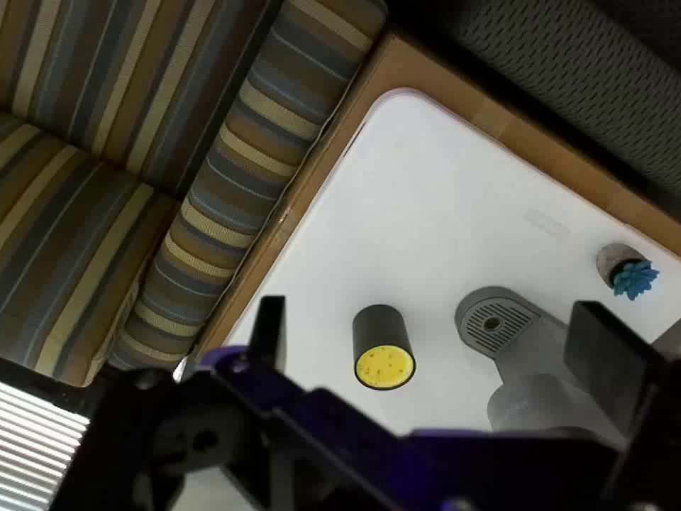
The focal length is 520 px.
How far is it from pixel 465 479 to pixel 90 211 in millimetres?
909

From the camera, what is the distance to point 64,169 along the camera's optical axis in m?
0.886

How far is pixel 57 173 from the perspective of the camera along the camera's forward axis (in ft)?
2.870

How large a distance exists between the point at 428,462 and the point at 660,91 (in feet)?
2.573

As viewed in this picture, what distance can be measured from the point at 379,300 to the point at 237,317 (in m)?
0.236

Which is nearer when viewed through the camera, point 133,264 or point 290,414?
point 290,414

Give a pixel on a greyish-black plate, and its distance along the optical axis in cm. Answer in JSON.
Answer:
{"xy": [494, 322], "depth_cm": 81.5}

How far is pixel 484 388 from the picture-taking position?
0.926 metres

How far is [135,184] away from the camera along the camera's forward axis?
95.7 cm

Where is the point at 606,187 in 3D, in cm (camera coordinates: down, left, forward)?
(-9.8, -38.5, 75.9)

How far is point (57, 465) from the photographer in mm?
1098

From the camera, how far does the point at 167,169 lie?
980 millimetres

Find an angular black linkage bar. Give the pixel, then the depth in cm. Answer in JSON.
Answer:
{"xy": [349, 432], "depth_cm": 8.7}

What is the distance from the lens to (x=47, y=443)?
109.8cm

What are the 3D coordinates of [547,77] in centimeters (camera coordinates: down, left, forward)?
(-23.3, -26.9, 68.4)

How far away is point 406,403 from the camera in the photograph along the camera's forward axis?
3.099ft

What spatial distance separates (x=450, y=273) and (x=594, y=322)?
66.4 cm

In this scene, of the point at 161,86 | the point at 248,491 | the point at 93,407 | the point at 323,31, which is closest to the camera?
the point at 248,491

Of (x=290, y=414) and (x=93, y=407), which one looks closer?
(x=290, y=414)
